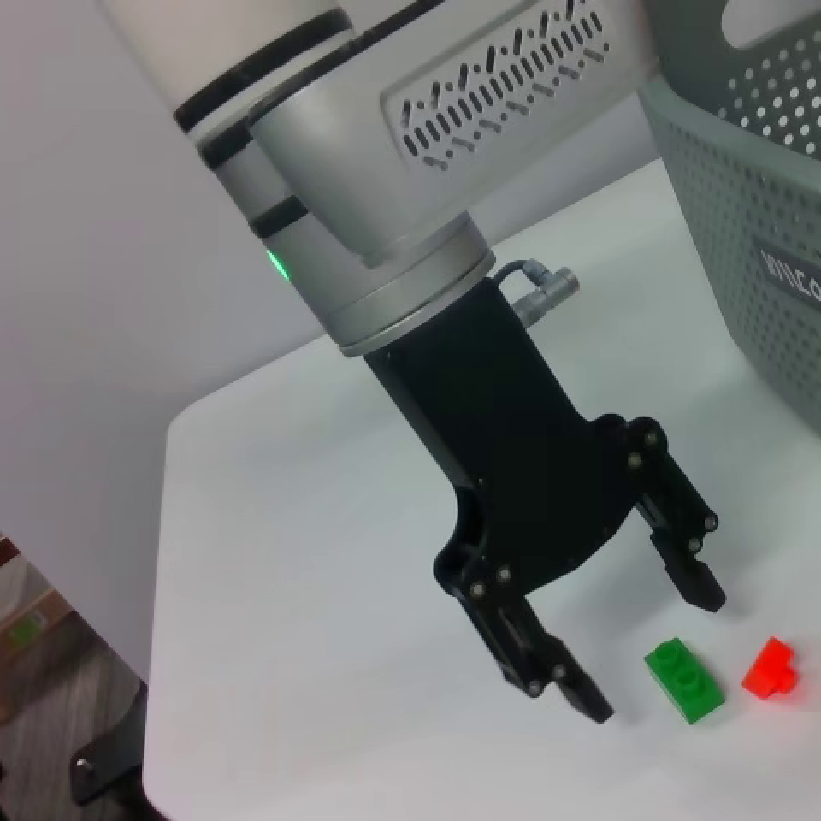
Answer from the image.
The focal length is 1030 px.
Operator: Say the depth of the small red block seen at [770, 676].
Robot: I'd say 14 inches.
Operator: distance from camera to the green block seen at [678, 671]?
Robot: About 15 inches from the camera.
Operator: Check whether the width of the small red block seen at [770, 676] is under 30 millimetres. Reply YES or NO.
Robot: YES
